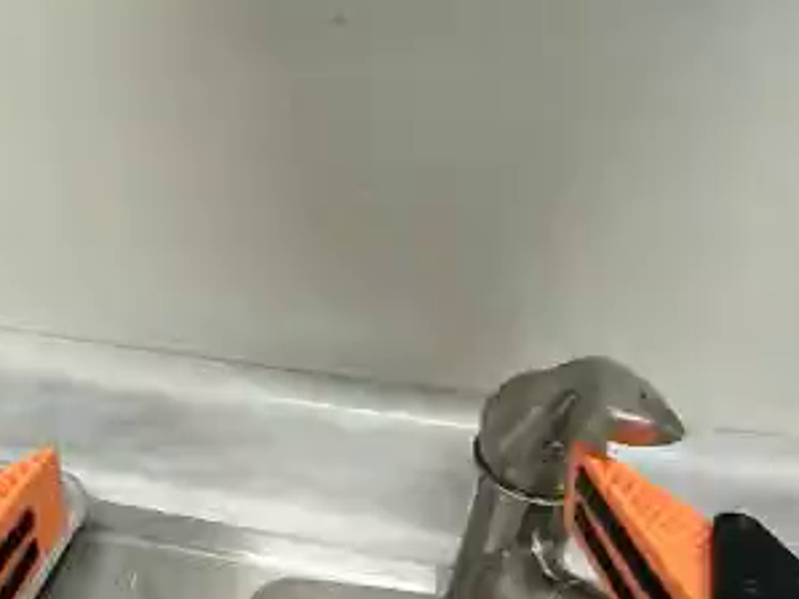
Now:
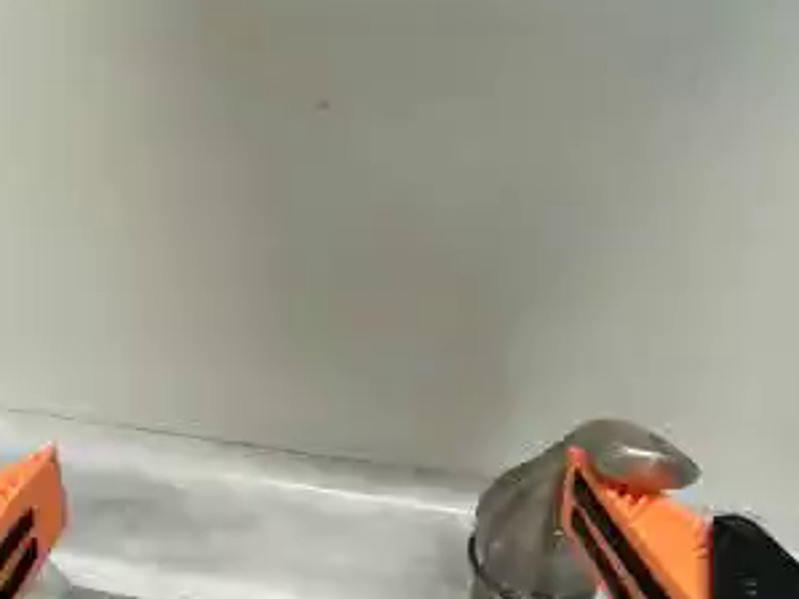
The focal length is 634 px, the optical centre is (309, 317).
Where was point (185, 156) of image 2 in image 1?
[204, 74]
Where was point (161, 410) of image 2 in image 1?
[179, 332]
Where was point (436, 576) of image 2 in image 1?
[441, 487]
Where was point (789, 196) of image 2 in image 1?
[795, 111]
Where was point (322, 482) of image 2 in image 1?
[333, 400]
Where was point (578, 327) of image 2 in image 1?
[584, 245]
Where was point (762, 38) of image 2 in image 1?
out of view
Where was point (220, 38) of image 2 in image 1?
out of view
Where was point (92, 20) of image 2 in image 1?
out of view
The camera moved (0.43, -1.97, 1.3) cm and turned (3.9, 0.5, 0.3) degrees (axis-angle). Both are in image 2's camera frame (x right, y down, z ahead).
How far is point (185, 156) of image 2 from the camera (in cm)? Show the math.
Match in image 1: (204, 74)
Lens distortion: small
Without the rotation = (204, 74) rotated by (-3.9, -0.5, -0.3) degrees = (200, 123)
Disparity in y = 123 - 156 = -33 px
Pixels from centre = 123 - 317 = -194 px
Depth = (focal length * move down - pixels from centre * move ahead) / disparity = (634 * (-1.97) - (-194) * 1.3) / (-33) = (-1248.98 - (-252.2)) / (-33) = -996.78 / (-33) = 30.2 cm
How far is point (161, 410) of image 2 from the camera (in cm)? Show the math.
Match in image 1: (179, 332)
Lens distortion: small
Without the rotation = (179, 332) rotated by (-3.9, -0.5, -0.3) degrees = (173, 376)
Disparity in y = 376 - 410 = -34 px
Pixels from centre = 376 - 317 = 59 px
Depth = (focal length * move down - pixels from centre * move ahead) / disparity = (634 * (-1.97) - 59 * 1.3) / (-34) = (-1248.98 - 76.7) / (-34) = -1325.68 / (-34) = 39.0 cm
